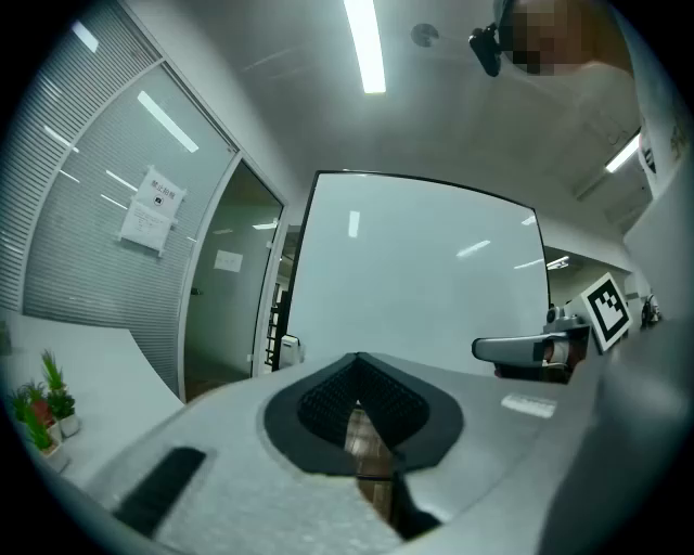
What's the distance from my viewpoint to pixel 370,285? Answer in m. 0.560 meters.
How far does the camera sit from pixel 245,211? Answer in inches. 57.4 inches.
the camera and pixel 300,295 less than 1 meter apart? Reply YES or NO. YES.
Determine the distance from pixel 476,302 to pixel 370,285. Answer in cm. 40.4 centimeters.
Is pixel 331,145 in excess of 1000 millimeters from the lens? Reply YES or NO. YES.
